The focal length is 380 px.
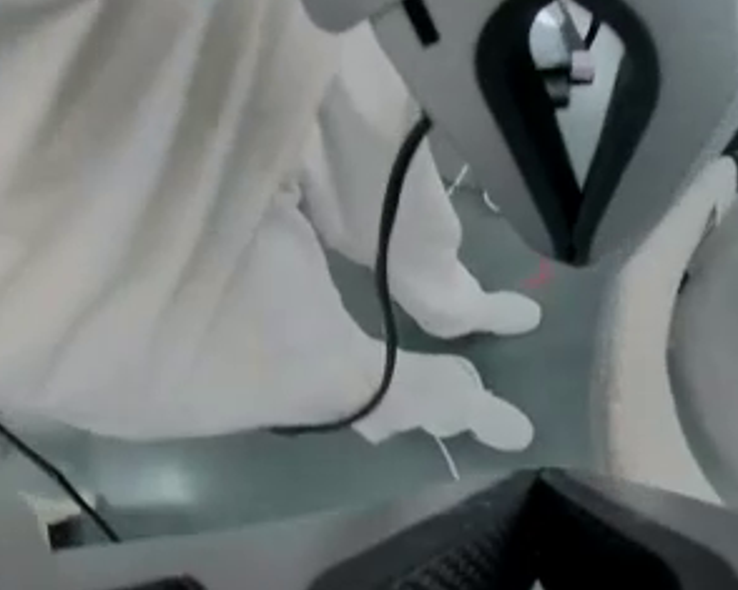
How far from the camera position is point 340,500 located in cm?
99.9

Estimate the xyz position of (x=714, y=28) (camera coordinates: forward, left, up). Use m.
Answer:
(0.085, -0.121, 0.109)

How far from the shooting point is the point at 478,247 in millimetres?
1035

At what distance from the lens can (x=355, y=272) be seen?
1.25 meters

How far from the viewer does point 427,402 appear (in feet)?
2.43

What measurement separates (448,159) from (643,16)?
3.797 feet

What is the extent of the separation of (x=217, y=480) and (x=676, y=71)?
1436 millimetres

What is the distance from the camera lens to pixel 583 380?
774mm

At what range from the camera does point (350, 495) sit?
0.99 meters

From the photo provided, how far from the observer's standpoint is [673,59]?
0.10m

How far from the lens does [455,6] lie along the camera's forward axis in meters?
0.13

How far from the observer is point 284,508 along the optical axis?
1.08 m

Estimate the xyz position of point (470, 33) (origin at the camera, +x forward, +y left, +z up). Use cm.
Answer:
(13.4, -3.3, 10.7)

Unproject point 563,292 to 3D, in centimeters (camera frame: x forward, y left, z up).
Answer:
(86.5, -47.8, 0.3)
